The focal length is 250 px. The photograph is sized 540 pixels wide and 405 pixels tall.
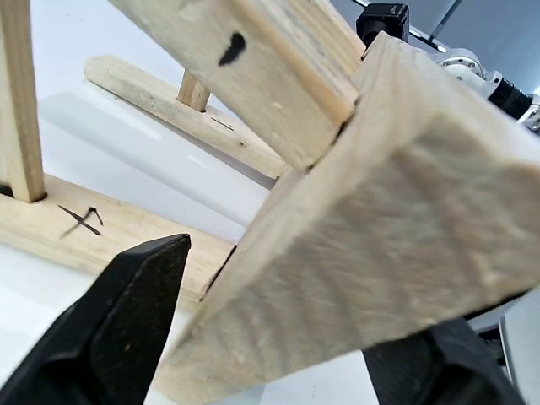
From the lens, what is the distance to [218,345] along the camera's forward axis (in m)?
0.07

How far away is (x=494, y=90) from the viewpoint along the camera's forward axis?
1.078ft

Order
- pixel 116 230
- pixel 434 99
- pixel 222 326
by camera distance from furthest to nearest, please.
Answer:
pixel 116 230 → pixel 222 326 → pixel 434 99

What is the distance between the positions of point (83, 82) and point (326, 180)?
24.8 cm

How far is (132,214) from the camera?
0.13m

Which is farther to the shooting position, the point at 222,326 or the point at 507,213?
the point at 222,326

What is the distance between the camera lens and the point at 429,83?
0.05m

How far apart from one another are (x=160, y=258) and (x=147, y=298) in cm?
1.2

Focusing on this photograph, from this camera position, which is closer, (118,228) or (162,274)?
(162,274)

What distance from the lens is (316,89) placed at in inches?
2.21

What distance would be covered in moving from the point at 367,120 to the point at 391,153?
0.02 m

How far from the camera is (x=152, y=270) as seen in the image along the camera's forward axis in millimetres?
69

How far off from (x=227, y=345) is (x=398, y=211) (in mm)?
59

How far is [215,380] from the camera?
0.284ft

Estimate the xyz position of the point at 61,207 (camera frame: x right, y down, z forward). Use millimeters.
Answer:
(-92, -6, 114)

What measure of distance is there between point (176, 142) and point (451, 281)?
210 millimetres

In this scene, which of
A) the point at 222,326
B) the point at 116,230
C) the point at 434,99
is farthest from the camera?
the point at 116,230

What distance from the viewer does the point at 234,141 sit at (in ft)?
0.71

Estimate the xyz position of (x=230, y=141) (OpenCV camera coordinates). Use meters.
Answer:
(-0.033, -0.067, 0.215)

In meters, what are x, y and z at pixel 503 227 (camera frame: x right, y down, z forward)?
(0.040, 0.001, 0.044)

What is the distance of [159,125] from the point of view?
0.21 m

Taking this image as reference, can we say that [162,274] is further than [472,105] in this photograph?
Yes
